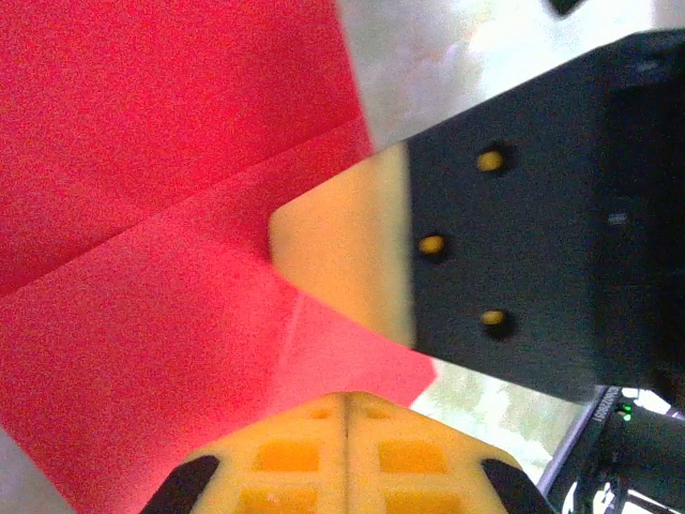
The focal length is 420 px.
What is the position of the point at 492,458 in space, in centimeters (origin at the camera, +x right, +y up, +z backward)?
(2.3, -3.1, -6.4)

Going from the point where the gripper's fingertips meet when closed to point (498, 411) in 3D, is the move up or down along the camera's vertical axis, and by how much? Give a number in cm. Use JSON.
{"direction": "down", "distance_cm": 4.5}

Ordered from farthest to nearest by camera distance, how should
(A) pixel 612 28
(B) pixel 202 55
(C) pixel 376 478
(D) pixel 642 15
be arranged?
(D) pixel 642 15 → (A) pixel 612 28 → (B) pixel 202 55 → (C) pixel 376 478

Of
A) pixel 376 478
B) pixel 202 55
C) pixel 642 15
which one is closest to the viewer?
pixel 376 478

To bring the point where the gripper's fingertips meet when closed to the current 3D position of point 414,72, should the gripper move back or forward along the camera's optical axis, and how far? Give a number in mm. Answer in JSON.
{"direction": "forward", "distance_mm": 32}

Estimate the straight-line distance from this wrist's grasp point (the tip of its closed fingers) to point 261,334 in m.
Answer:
0.025

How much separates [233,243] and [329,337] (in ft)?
0.134

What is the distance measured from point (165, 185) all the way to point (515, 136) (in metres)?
0.064

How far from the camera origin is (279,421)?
76mm

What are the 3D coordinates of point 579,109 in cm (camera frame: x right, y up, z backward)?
(3.5, 2.2, -6.1)

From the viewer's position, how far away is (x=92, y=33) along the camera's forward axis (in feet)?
0.232

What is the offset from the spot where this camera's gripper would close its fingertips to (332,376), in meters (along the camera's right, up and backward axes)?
(-0.004, -0.005, -0.026)

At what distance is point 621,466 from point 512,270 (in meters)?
0.324

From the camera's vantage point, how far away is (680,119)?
0.204 ft

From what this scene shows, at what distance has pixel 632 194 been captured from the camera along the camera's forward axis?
0.206 feet

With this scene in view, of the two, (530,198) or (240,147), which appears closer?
(530,198)

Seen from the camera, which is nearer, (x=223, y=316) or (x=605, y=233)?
(x=605, y=233)

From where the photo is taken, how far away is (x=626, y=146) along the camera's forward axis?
2.43 inches

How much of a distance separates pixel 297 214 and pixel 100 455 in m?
0.061

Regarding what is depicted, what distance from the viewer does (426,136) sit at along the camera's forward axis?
6.8 cm

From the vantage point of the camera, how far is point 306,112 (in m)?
0.102

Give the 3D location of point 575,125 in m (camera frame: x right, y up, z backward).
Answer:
(0.034, 0.019, -0.062)

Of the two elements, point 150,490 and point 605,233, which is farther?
point 150,490

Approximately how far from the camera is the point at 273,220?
0.317 ft

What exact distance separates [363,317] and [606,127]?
49mm

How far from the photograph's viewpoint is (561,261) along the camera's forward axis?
65 mm
